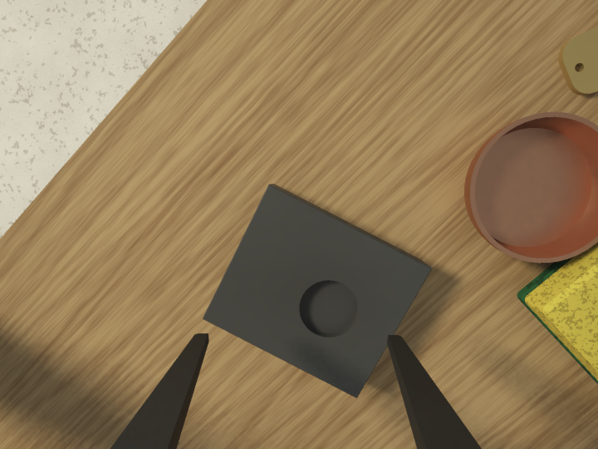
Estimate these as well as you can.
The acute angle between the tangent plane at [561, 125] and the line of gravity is 13°.
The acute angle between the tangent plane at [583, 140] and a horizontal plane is 74°.
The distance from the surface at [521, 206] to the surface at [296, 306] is 5 inches.
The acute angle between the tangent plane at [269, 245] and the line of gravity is 90°.
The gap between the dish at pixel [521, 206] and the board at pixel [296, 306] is 1 inch.
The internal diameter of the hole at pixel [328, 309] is 1 inch.
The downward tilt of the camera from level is 82°.
